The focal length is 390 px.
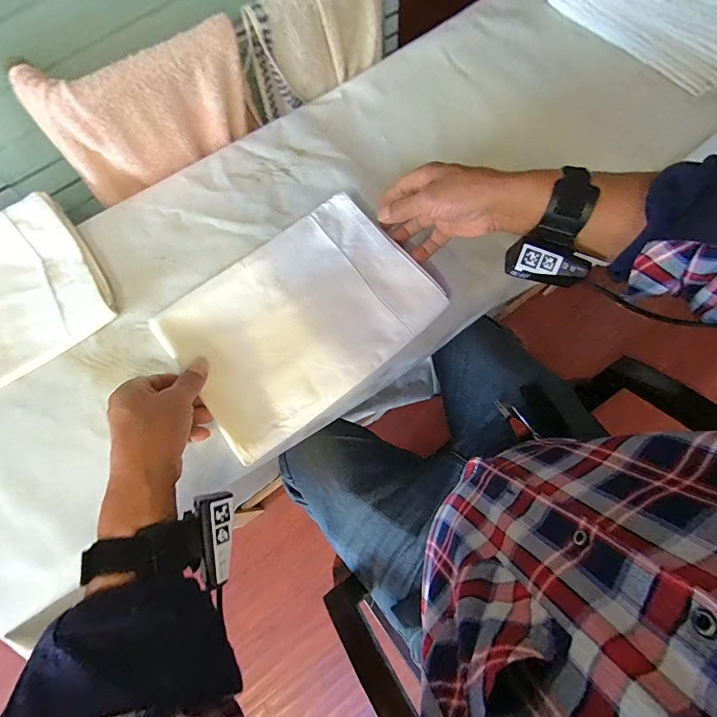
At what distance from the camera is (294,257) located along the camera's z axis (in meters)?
0.468

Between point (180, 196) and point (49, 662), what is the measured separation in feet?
1.639

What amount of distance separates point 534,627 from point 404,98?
0.658 meters

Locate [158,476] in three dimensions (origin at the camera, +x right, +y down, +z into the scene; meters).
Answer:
(-0.151, 0.090, 0.293)

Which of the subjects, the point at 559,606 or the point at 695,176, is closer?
the point at 559,606

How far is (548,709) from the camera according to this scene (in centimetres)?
20.1

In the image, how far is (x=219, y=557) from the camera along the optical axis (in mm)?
315

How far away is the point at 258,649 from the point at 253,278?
0.974 m

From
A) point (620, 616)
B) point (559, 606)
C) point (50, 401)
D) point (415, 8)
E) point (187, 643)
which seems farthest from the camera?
point (415, 8)

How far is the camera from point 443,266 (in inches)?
18.70

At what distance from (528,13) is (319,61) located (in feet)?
1.255

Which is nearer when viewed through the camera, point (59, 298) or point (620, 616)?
point (620, 616)

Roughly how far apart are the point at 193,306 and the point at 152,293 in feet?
0.239

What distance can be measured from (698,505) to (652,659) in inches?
3.87

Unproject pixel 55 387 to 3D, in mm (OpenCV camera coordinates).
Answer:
(-339, 32, 433)

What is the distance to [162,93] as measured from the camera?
44.9cm

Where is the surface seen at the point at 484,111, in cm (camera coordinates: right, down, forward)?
(19.1, -37.3, 58.4)

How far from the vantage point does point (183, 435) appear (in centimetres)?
32.7

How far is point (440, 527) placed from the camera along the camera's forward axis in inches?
16.59

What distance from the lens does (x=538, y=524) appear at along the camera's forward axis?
29.5 cm

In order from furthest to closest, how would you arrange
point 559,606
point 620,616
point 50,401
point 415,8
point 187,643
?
point 415,8
point 50,401
point 187,643
point 559,606
point 620,616

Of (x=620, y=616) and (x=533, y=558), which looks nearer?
(x=620, y=616)

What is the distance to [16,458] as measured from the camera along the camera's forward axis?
414 mm
